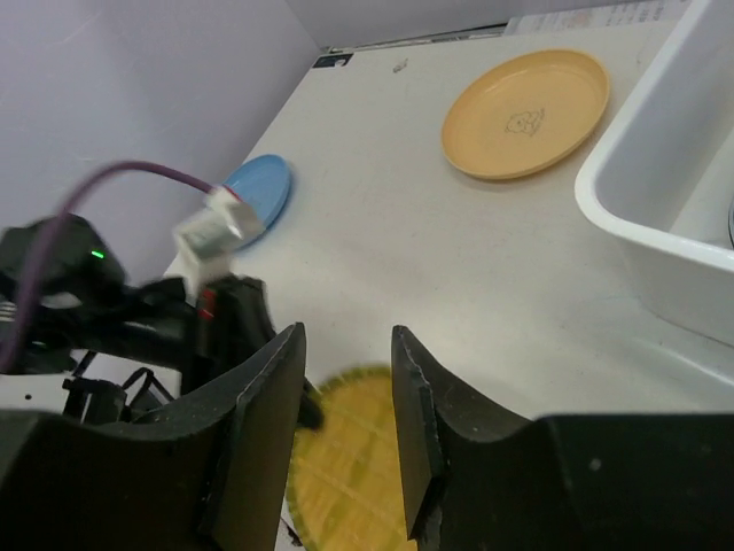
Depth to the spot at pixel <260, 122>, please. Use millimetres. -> Depth: 943 millimetres.
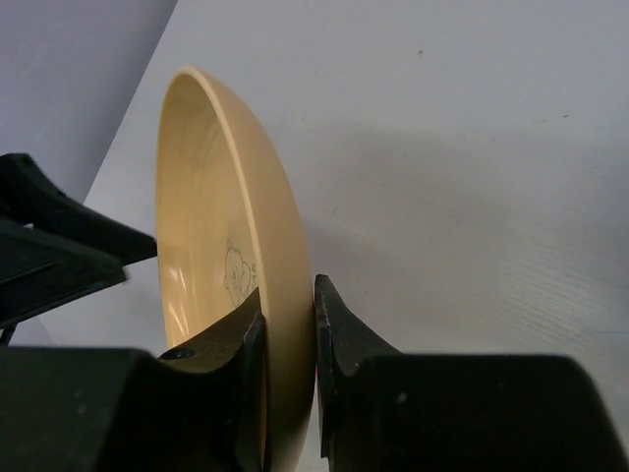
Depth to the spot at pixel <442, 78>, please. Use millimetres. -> Depth: 359 millimetres.
